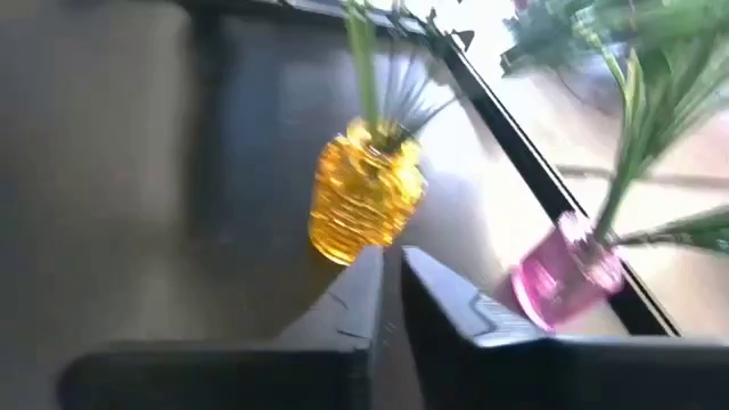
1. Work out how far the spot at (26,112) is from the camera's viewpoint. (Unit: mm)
291 millimeters
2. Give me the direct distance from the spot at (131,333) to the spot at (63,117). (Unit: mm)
202 millimeters
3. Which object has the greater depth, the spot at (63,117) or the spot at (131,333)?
the spot at (63,117)
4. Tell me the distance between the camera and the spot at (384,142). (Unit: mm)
224 millimeters
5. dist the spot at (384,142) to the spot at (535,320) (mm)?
187 millimeters
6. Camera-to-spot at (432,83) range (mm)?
524 millimeters
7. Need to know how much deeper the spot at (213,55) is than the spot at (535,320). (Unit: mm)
134 millimeters
